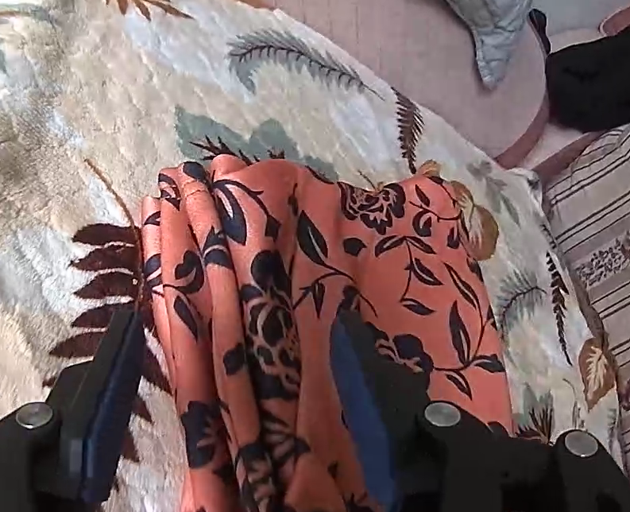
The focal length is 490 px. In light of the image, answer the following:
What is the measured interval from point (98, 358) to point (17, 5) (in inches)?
9.35

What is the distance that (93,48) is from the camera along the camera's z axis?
0.260 m

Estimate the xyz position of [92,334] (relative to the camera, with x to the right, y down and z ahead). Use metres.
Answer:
(-0.093, 0.035, 0.190)

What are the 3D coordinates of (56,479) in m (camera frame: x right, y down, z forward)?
(-0.040, 0.038, 0.066)

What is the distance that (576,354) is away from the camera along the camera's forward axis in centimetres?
70.7

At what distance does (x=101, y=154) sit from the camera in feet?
0.766

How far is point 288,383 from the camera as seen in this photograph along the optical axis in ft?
0.628

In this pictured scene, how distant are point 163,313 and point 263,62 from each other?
11.03 inches

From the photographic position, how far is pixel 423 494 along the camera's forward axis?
7.3cm

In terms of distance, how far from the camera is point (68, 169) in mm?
212

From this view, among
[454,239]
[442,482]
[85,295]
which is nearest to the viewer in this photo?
[442,482]

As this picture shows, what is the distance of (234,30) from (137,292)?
28.7cm

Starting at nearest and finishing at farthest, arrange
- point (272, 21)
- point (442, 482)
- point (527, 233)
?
point (442, 482)
point (272, 21)
point (527, 233)

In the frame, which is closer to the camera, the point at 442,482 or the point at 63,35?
the point at 442,482

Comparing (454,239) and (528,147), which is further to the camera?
(528,147)

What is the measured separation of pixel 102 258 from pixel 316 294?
0.101 meters

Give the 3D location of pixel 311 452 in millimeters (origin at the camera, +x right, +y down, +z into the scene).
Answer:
(1, 78, 183)

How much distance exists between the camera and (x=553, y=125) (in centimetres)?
90.7

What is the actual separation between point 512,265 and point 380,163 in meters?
0.276

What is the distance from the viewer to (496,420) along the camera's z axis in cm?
28.2

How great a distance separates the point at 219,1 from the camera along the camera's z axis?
1.354ft

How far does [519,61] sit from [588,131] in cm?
27.5

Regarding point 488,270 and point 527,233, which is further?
point 527,233
